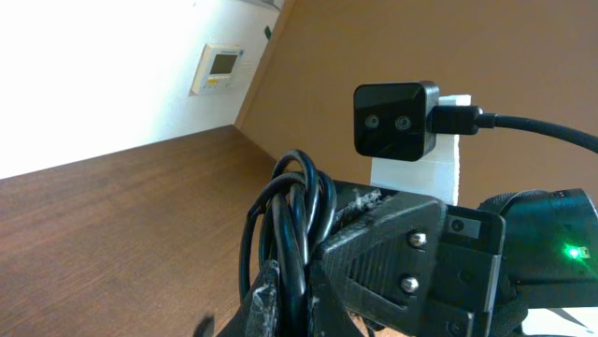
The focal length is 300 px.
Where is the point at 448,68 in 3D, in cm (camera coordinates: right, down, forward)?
(33.4, -22.5, 67.9)

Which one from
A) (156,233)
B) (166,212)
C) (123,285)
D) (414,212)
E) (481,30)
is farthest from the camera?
(481,30)

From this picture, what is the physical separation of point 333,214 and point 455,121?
9.1 centimetres

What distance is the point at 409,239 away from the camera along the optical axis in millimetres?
139

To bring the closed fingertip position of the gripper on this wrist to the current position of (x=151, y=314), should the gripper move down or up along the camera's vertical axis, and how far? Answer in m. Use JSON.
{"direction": "down", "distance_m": 0.179}

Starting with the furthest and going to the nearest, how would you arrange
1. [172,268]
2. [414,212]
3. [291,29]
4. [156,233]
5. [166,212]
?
[291,29]
[166,212]
[156,233]
[172,268]
[414,212]

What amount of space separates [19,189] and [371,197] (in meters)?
0.594

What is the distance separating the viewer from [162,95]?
0.659 m

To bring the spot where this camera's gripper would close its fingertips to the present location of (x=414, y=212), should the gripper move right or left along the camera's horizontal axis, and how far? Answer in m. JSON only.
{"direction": "right", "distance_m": 0.052}

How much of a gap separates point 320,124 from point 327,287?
0.801 meters

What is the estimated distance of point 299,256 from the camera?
9.1 cm

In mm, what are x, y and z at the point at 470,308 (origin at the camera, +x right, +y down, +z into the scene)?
(78, 63, 137)

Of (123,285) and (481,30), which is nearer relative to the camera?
(123,285)

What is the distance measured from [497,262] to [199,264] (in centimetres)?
50.0

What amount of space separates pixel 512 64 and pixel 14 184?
949 millimetres

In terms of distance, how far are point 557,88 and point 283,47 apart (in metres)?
0.641

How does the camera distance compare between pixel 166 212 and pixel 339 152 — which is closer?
pixel 166 212

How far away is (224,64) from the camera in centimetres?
74.7

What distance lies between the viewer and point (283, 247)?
0.092 m

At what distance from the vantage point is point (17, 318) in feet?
1.207

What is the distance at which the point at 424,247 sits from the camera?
0.140 m

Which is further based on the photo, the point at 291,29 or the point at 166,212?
the point at 291,29

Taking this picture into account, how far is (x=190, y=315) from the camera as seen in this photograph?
465 millimetres

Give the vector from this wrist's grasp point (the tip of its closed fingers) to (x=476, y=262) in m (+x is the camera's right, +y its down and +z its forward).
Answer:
(0.084, 0.010, 0.046)

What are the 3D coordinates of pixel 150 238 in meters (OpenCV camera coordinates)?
(-0.263, 0.122, 0.535)

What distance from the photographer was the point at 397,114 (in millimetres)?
167

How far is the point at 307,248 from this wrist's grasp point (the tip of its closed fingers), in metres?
0.009
